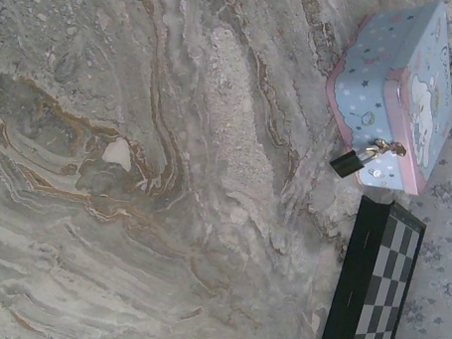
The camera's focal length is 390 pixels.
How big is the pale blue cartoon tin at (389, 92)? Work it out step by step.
True size ~ 19.4 cm
Endpoints: (384, 12), (395, 188)
Size in pixels = sqrt((395 - 384)**2 + (188 - 12)**2) = 176 px
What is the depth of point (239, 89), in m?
0.309
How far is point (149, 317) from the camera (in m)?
0.288
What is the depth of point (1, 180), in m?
0.196
